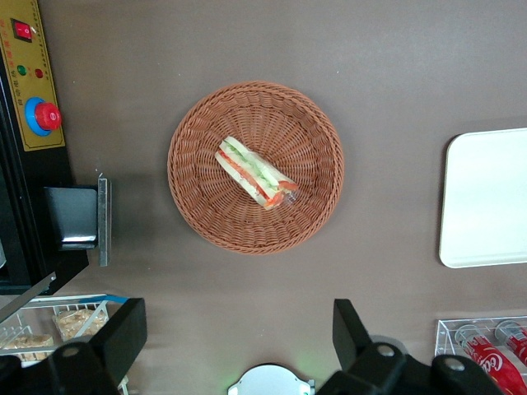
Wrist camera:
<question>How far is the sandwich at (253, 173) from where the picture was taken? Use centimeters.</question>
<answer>About 49.1 cm.</answer>
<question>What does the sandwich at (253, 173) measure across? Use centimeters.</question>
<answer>About 5.3 cm.</answer>
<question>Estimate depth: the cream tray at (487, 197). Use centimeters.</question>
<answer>About 59.2 cm.</answer>
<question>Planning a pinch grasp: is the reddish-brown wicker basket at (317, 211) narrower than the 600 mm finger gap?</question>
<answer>Yes.</answer>
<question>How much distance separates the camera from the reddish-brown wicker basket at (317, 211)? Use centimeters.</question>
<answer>About 56.3 cm.</answer>
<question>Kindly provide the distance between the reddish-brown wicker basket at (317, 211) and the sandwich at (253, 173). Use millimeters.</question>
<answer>About 145 mm.</answer>
